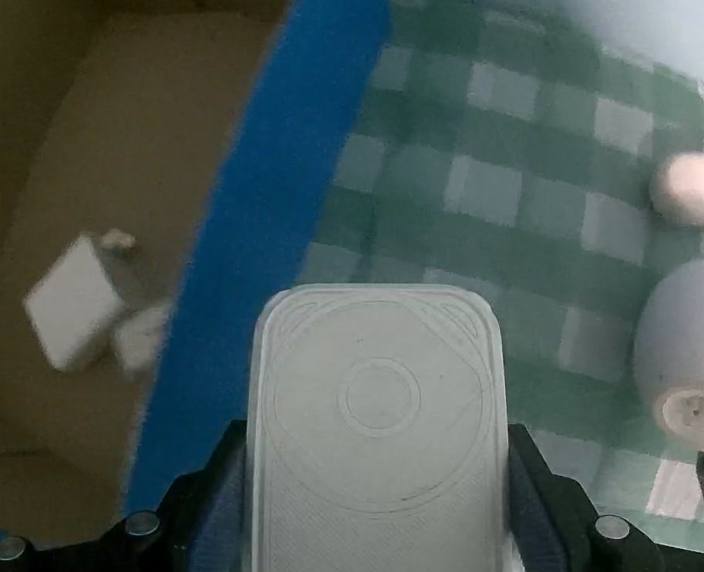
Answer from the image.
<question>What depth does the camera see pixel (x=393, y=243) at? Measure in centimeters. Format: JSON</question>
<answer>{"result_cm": 23.9}</answer>
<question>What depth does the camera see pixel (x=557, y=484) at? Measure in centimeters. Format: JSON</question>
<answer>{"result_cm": 8.3}</answer>
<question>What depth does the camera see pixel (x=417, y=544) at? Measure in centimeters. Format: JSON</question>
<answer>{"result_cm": 9.2}</answer>
